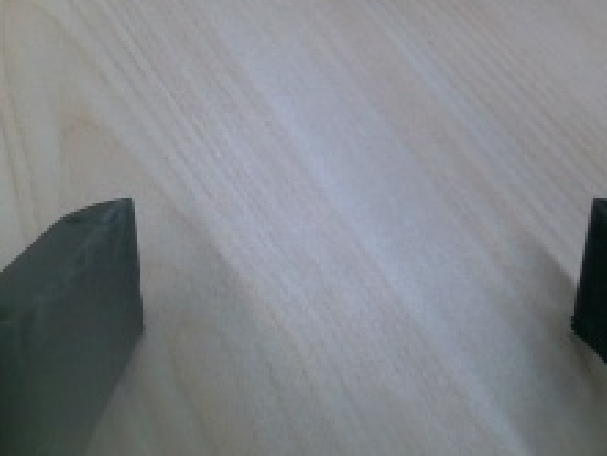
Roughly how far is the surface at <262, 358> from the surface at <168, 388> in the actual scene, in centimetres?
They're about 1.6 cm apart.
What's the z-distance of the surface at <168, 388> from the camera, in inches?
The surface at <168, 388> sits about 4.0 in away.
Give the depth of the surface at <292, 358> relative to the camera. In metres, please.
Roughly 0.103 m from the viewpoint.
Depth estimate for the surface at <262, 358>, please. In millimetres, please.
Estimated at 103 mm.
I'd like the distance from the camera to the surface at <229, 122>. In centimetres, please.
Somewhere near 12.6 cm.
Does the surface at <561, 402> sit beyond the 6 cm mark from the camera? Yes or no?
Yes.
